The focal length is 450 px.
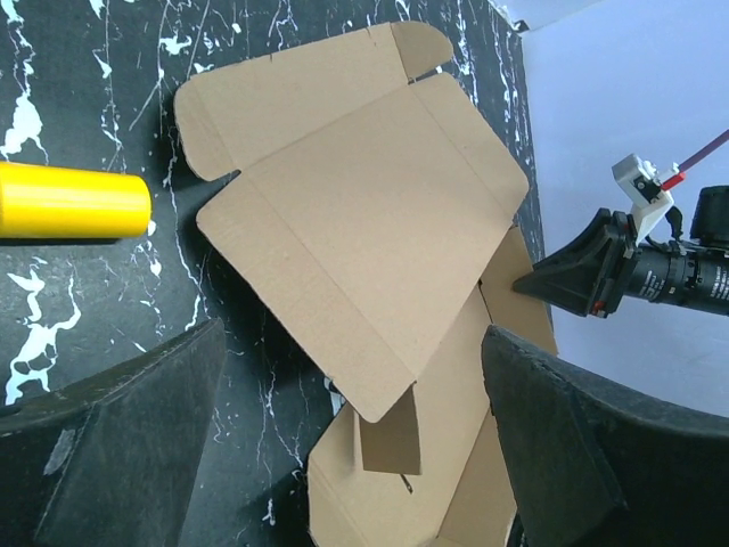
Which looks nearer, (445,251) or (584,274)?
(445,251)

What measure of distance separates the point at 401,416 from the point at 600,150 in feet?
2.143

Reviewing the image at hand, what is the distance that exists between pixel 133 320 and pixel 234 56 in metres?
0.182

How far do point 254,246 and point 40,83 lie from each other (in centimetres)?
12.3

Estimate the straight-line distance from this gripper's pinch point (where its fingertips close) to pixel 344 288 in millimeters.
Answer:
126

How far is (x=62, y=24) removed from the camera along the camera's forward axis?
21.3 centimetres

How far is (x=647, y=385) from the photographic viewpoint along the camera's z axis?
27.13 inches

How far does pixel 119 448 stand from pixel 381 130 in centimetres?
32.1

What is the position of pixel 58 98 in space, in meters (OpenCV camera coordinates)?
(-0.141, -0.084, 0.208)

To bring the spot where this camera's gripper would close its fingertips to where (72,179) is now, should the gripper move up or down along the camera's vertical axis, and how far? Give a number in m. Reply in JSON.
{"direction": "up", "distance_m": 0.060}

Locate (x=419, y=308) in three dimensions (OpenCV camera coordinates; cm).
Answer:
(4.4, 2.2, 31.3)

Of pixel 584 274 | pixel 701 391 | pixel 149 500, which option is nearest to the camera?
pixel 149 500

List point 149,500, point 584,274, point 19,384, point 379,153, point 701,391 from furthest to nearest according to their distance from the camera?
point 701,391, point 584,274, point 379,153, point 19,384, point 149,500

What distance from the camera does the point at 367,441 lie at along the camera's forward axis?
32.0 centimetres

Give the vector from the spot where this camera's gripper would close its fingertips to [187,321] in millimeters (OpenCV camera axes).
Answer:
(-91, 6, 96)

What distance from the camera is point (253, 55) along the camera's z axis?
0.304 m

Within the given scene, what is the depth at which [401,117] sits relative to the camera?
1.257 feet

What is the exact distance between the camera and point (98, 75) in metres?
0.223

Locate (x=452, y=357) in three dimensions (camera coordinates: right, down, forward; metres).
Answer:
(0.100, 0.084, 0.463)

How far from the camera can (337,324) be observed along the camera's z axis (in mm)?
263

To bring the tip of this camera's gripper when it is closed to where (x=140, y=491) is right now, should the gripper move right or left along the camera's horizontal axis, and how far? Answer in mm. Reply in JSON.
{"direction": "left", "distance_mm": 43}

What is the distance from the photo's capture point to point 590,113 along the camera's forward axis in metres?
0.750

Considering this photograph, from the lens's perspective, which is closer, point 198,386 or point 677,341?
point 198,386

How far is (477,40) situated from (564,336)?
495 millimetres

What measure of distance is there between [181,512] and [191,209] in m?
0.179

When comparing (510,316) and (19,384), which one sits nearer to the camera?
(19,384)

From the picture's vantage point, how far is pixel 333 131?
0.326 meters
